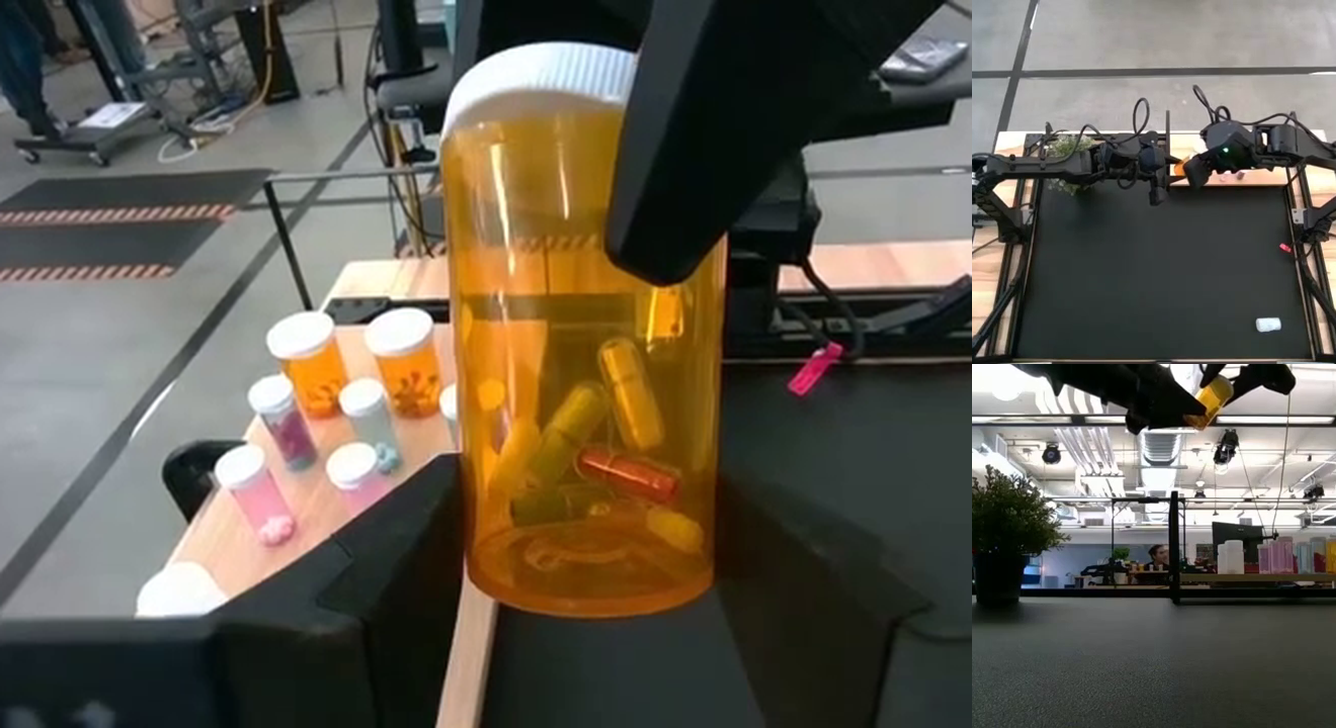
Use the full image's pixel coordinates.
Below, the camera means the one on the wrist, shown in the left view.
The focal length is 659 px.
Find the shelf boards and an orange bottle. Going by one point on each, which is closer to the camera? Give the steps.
Shelf boards: at (420, 439), depth ~ 44.5 cm
Orange bottle: at (586, 344), depth ~ 8.8 cm
Comparison: 8.8 < 44.5
Answer: orange bottle
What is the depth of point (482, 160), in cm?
8.9
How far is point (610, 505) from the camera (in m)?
0.09
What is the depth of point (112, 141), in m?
3.72
